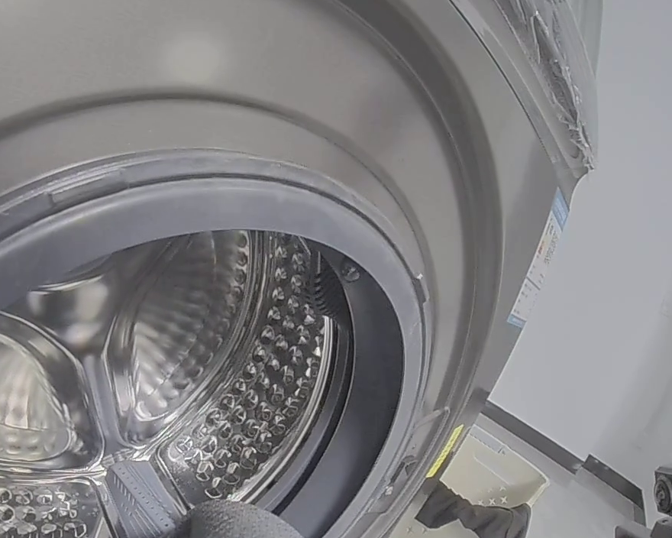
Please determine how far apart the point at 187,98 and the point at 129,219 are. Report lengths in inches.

I'd say 1.5 inches.

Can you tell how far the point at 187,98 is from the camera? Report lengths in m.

Somewhere near 0.105 meters.

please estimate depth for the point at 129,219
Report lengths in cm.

I'd say 9.6 centimeters.

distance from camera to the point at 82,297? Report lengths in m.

0.344 meters from the camera.

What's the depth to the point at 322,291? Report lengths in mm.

Approximately 251 millimeters.

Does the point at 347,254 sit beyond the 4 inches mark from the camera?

Yes.

